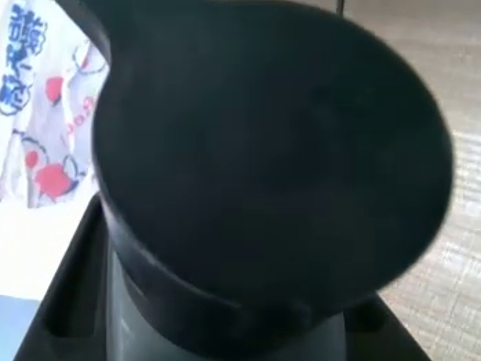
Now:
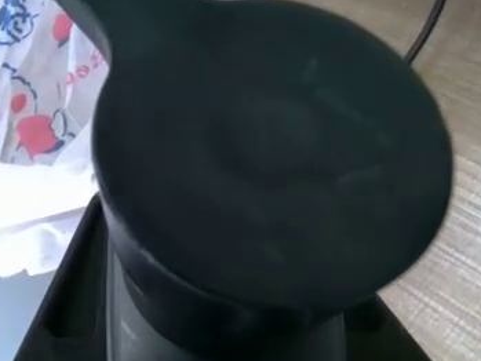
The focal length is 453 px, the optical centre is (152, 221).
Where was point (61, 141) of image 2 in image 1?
[75, 181]
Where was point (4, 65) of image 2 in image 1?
[14, 131]
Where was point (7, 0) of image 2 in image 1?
[5, 79]
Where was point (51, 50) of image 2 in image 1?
[48, 109]
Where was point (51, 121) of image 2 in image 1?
[63, 167]
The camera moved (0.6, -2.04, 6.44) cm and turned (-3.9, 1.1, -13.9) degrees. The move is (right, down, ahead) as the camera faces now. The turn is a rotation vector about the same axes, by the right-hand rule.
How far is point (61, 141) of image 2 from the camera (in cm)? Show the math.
In image 1: (75, 181)
Lens distortion: small
Corrected for the turn = (75, 181) rotated by (3.9, -1.1, 13.9) degrees = (81, 131)
Parallax in x = 81 − 61 = 20 px
Pixels from centre = 81 − 152 = -71 px
Depth = (focal length × move right − pixels from centre × move ahead) ÷ parallax = (453 × 0.6 − (-71) × 6.44) ÷ 20 = (271.8 − (-457.24)) ÷ 20 = 729.04 ÷ 20 = 36.5 cm
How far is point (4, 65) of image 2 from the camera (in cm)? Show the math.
In image 1: (14, 131)
Lens distortion: small
Corrected for the turn = (14, 131) rotated by (3.9, -1.1, 13.9) degrees = (32, 66)
Parallax in x = 32 − 4 = 28 px
Pixels from centre = 32 − 152 = -120 px
Depth = (focal length × move right − pixels from centre × move ahead) ÷ parallax = (453 × 0.6 − (-120) × 6.44) ÷ 28 = (271.8 − (-772.8)) ÷ 28 = 1044.6 ÷ 28 = 37.3 cm
